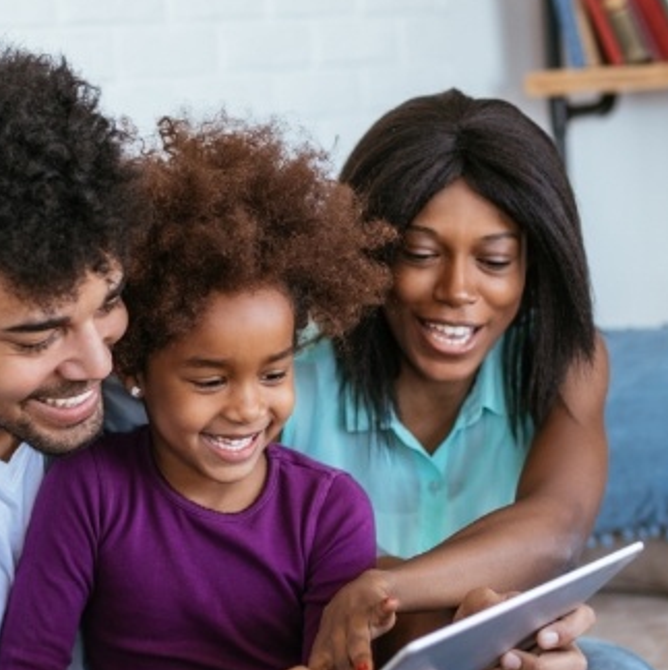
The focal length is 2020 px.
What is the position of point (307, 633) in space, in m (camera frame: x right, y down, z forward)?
(-0.02, 0.25, 1.69)

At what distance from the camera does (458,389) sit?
2.14m

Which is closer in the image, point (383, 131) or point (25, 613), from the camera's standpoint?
point (25, 613)

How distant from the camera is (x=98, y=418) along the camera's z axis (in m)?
1.58

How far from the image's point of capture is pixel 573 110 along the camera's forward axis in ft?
13.6

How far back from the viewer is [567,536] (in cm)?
199

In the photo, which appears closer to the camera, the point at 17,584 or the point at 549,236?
the point at 17,584

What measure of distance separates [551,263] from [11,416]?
715mm

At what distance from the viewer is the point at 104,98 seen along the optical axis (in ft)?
10.2

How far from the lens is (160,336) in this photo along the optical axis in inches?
64.7

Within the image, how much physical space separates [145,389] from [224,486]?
107mm

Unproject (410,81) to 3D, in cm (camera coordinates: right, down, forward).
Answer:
(14, -47, 378)

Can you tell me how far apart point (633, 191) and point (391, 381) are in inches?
85.0

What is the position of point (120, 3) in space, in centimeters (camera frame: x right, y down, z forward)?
(-33, -51, 314)

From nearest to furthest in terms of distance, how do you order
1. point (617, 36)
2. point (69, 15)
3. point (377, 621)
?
point (377, 621) → point (69, 15) → point (617, 36)

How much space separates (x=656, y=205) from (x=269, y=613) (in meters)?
2.62

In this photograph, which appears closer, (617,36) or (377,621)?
(377,621)

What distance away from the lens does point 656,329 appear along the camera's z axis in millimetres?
2963

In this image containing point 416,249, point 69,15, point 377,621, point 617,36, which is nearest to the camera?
point 377,621

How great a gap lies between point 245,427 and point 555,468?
20.3 inches

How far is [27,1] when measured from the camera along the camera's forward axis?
298 cm

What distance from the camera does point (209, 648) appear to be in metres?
1.67

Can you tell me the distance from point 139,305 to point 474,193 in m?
0.49
